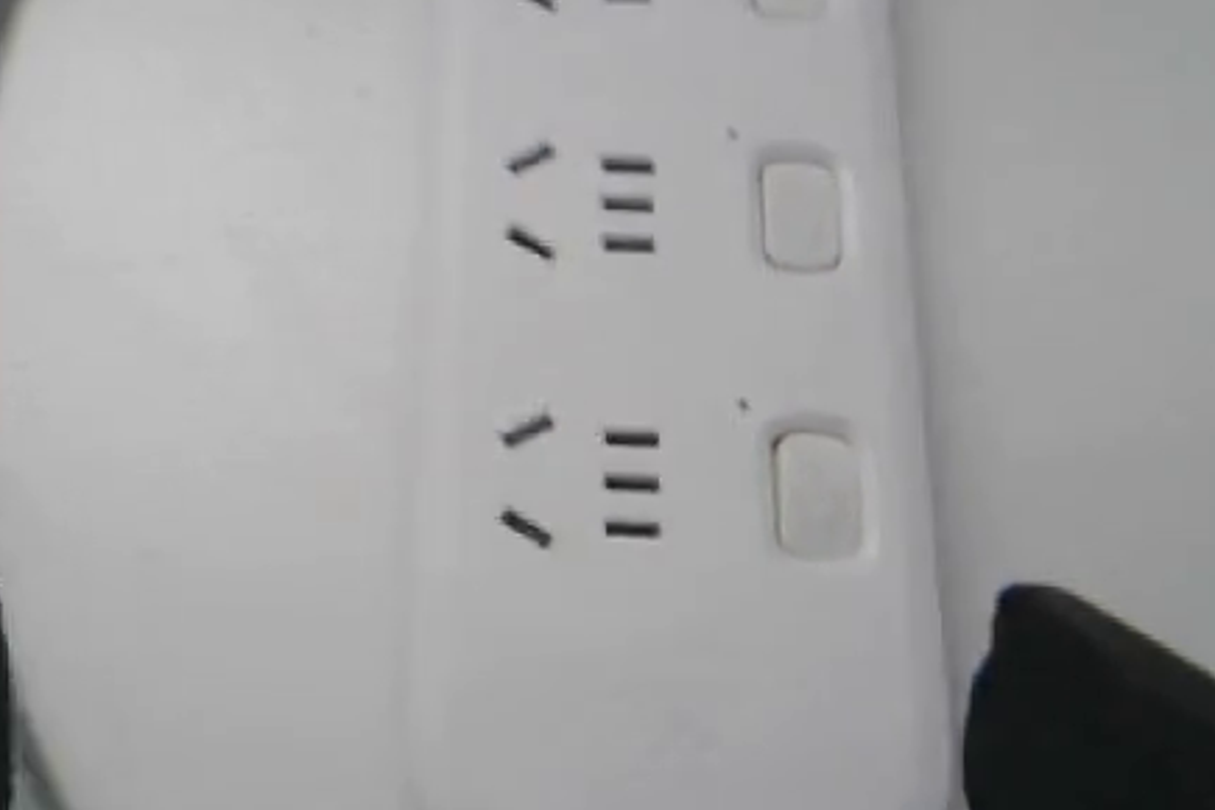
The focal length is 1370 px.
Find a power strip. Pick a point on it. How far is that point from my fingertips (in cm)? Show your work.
Where the fingertips would meet: at (508, 737), depth ≈ 12.0 cm
Power strip: at (682, 685), depth ≈ 18.2 cm
Ahead = object depth - fingertip depth = 18.2 - 12.0 = 6.2 cm
Right of the fingertips ≈ 2.4 cm
Down from the fingertips ≈ 1.0 cm
Total distance = √(ahead² + right² + down²) = √(6.2² + 2.4² + 1.0²) = 6.7 cm
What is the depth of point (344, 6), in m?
0.246
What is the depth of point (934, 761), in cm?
18.1
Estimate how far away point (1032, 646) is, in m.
0.111
